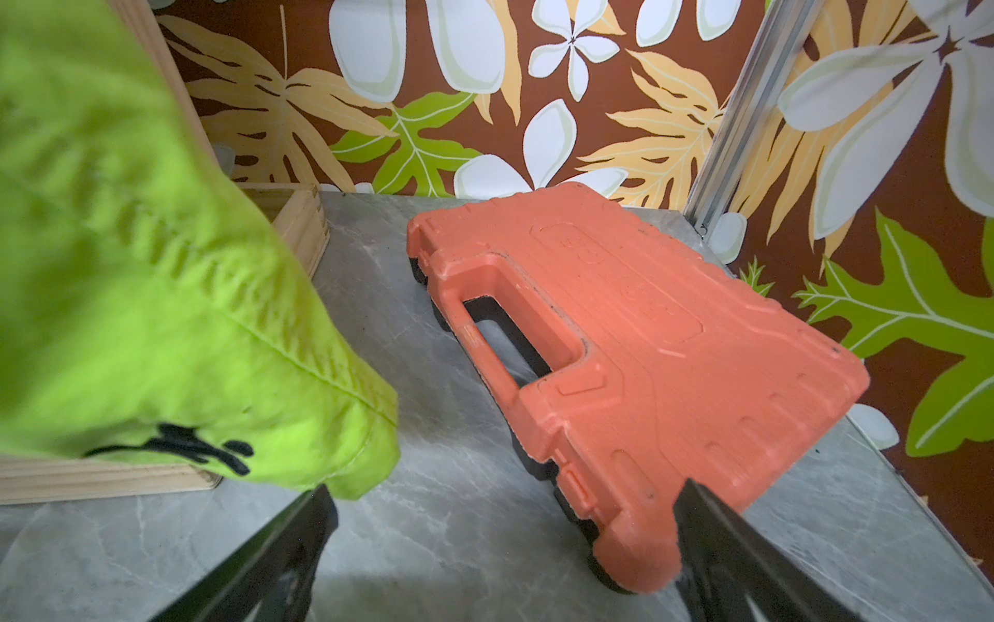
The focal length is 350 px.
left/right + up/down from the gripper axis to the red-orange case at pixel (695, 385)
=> Right by 97 mm, then down by 24 mm
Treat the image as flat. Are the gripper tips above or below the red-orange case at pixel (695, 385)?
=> Below
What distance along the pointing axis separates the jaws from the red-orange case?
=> ~82 mm
